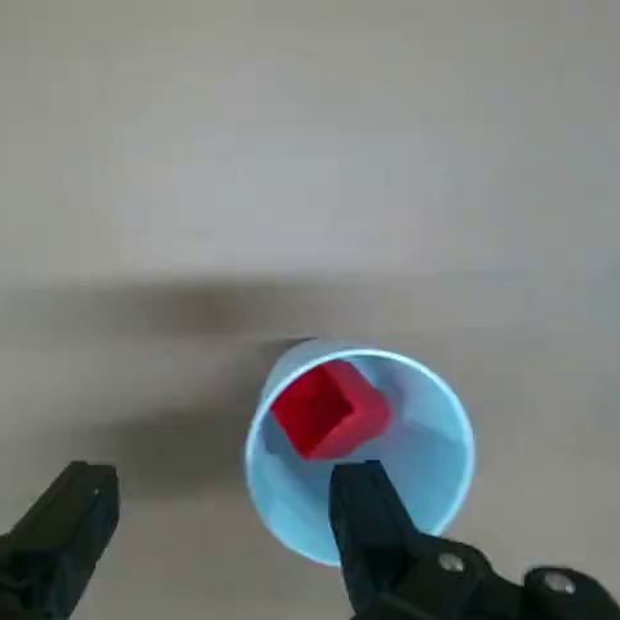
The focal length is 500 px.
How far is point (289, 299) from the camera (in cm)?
24.2
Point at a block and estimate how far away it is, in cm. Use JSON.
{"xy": [327, 407], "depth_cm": 19.5}
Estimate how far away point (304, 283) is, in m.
0.242
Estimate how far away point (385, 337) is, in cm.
24.7
